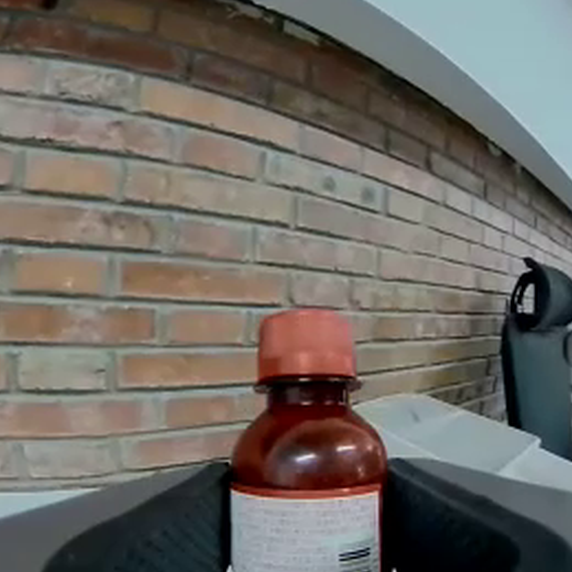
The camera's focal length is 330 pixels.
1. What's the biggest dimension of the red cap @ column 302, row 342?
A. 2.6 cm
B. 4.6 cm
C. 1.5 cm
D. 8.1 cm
A
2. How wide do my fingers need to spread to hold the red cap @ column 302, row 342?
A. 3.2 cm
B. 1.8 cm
B
